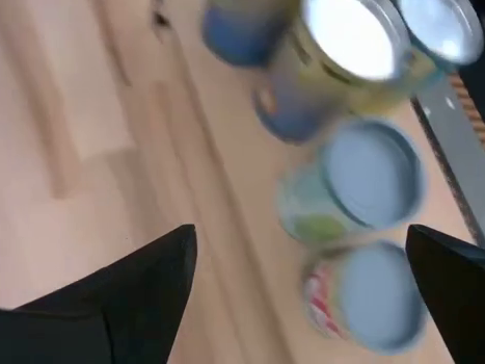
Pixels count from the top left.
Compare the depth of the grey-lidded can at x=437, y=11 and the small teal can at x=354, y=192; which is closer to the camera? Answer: small teal can
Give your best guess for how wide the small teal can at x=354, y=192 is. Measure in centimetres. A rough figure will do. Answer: 5
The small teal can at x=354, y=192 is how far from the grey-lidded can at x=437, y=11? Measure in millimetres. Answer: 137
